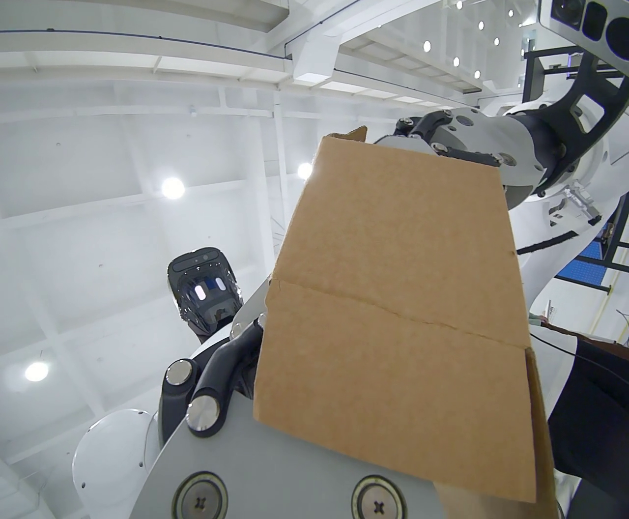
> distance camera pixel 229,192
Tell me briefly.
The distance from the camera to pixel 229,192 is 573.7 cm.
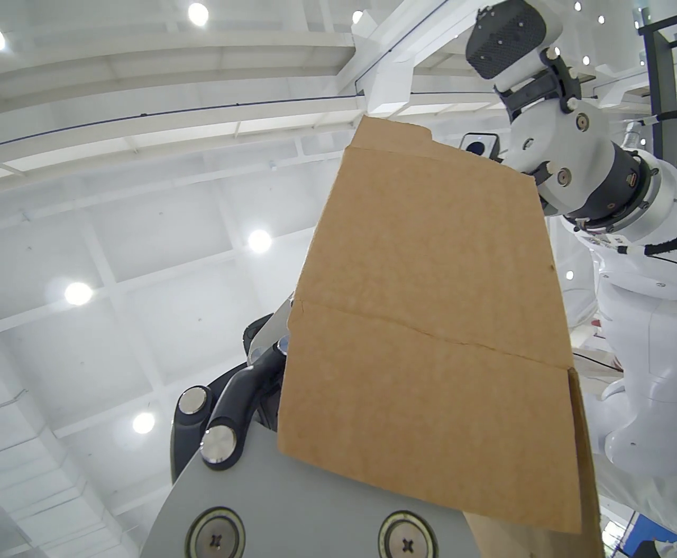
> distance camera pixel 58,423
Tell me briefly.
The distance from the camera to pixel 58,423 is 497.9 cm.
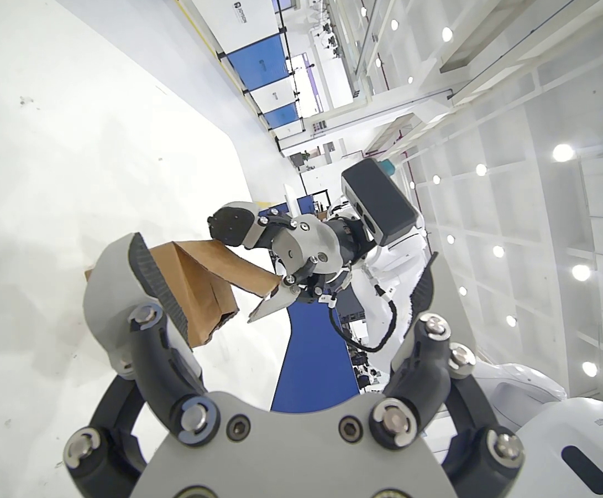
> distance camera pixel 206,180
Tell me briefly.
The distance from the camera to pixel 206,180 is 49.4 cm.
